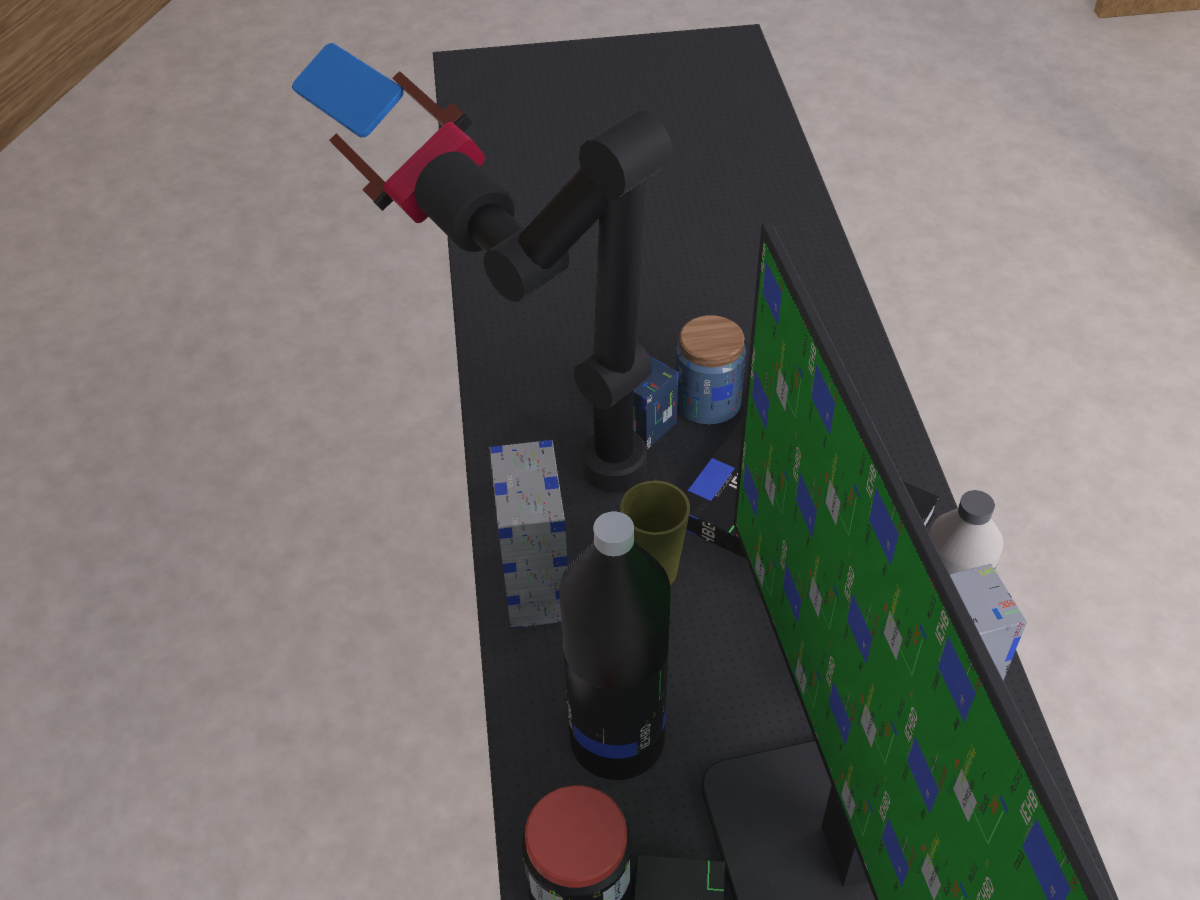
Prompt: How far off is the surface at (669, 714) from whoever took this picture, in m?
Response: 1.20

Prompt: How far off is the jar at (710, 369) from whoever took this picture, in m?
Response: 1.37

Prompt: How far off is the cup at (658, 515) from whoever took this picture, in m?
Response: 1.28

